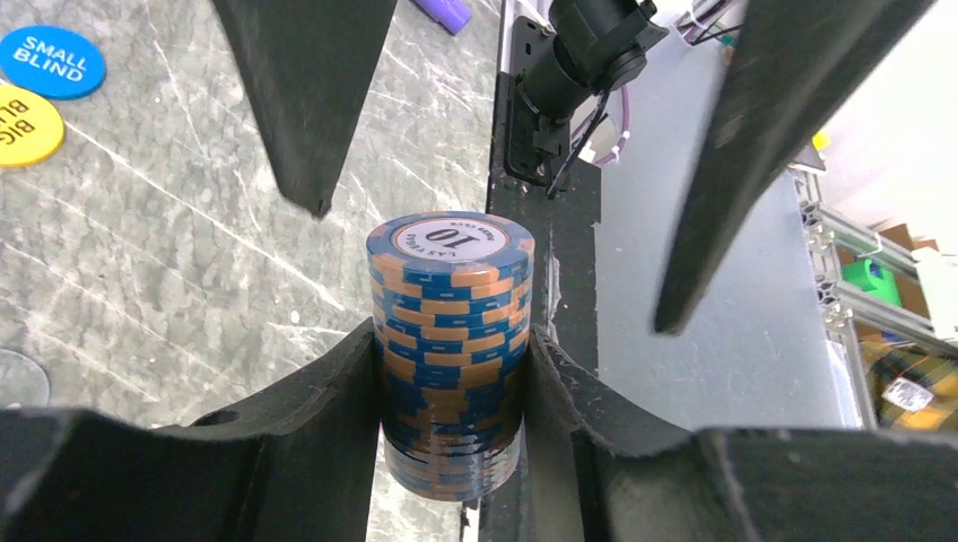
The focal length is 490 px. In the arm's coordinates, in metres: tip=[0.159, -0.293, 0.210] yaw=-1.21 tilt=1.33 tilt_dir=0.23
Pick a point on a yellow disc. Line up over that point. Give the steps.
Yellow disc: at (31, 121)
Going straight down, the gripper lands at: (457, 331)
Error right in the image ≈ -0.191 m
Error up in the image ≈ 0.147 m
Image right, in the arm's axes = (cos(yaw), sin(yaw)) = (cos(-1.21), sin(-1.21)) = (0.353, -0.936)
Image up, in the arm's axes = (-sin(yaw), cos(yaw)) = (0.936, 0.353)
Move = error right × image right + error up × image up = -0.191 × (0.353, -0.936) + 0.147 × (0.936, 0.353) = (0.070, 0.231) m
Target = tip + move = (0.159, -0.293) + (0.070, 0.231) = (0.229, -0.062) m
Distance to move = √(0.070² + 0.231²) = 0.241 m
Lined up to begin with (within 0.02 m)? 0.241 ≥ 0.02, so no
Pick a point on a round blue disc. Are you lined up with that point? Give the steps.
Round blue disc: at (51, 61)
Going straight down, the gripper lands at: (457, 331)
Error right in the image ≈ -0.194 m
Error up in the image ≈ 0.191 m
Image right, in the arm's axes = (cos(yaw), sin(yaw)) = (cos(-1.21), sin(-1.21)) = (0.353, -0.936)
Image up, in the arm's axes = (-sin(yaw), cos(yaw)) = (0.936, 0.353)
Move = error right × image right + error up × image up = -0.194 × (0.353, -0.936) + 0.191 × (0.936, 0.353) = (0.110, 0.249) m
Target = tip + move = (0.159, -0.293) + (0.110, 0.249) = (0.269, -0.044) m
Distance to move = √(0.110² + 0.249²) = 0.272 m
Lined up (within 0.02 m)? 0.272 ≥ 0.02, so no
